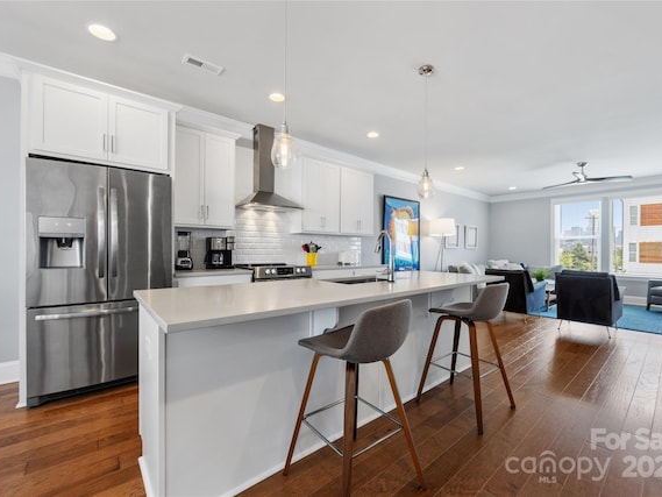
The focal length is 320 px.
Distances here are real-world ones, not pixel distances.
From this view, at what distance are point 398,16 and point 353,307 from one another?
1.81m

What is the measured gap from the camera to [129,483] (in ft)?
5.19

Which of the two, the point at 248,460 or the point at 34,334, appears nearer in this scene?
the point at 248,460

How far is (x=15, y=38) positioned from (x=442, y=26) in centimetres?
291

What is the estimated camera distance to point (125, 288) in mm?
2669

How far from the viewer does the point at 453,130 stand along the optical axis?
12.8 ft

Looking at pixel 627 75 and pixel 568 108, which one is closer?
pixel 627 75

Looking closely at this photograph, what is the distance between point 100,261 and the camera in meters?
2.57

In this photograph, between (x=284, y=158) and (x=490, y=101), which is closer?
(x=284, y=158)

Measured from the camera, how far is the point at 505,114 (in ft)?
11.2

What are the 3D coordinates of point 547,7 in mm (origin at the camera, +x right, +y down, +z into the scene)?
(1272, -1413, 1874)

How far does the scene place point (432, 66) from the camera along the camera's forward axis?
2.50m

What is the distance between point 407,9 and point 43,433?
11.0 ft

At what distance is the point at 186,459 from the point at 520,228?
8.75 metres

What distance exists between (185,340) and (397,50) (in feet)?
7.54

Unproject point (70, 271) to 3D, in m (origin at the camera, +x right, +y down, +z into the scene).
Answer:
(-1.94, 0.17, 2.47)

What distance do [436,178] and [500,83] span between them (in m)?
3.91

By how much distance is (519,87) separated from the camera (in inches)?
112

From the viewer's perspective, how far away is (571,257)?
24.2 feet

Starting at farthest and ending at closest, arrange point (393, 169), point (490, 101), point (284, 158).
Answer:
point (393, 169) → point (490, 101) → point (284, 158)

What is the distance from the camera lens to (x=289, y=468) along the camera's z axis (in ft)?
5.33

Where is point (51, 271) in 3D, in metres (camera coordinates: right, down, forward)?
(-2.03, 0.17, 2.42)

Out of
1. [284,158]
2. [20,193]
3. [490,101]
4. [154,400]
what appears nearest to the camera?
[154,400]
